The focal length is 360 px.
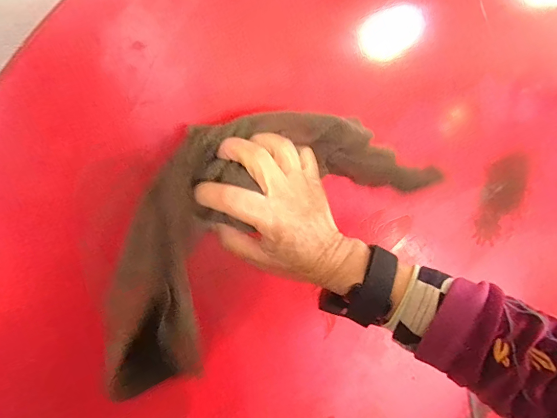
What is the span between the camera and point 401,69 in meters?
1.28

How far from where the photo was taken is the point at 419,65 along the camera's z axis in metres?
1.24

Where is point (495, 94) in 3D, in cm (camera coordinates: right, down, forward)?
(66.0, -34.9, 110.9)

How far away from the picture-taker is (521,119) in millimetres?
1091

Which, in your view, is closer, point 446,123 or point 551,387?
point 551,387

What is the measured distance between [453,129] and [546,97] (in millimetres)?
341

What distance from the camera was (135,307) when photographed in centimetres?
25.6

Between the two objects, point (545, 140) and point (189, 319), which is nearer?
point (189, 319)

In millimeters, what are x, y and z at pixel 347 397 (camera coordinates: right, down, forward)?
(105, 287, 555)

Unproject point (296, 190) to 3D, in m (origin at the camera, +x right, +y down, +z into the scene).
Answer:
(0.014, -0.015, 0.285)

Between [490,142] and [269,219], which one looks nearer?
[269,219]

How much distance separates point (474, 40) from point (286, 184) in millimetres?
1056

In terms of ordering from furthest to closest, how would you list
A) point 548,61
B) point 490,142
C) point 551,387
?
point 490,142
point 548,61
point 551,387

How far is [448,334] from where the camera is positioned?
0.28 metres

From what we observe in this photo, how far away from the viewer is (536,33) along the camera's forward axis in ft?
2.88

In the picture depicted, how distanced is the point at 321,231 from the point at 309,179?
4.4 centimetres

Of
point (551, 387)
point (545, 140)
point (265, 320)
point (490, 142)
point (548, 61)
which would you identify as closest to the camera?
point (551, 387)

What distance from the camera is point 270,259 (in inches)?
11.39

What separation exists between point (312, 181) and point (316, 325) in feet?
0.80

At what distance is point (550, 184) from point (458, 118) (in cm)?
36.7

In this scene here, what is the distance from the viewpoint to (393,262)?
302 millimetres

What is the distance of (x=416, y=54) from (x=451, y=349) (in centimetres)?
117.7

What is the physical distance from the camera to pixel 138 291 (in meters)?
0.26
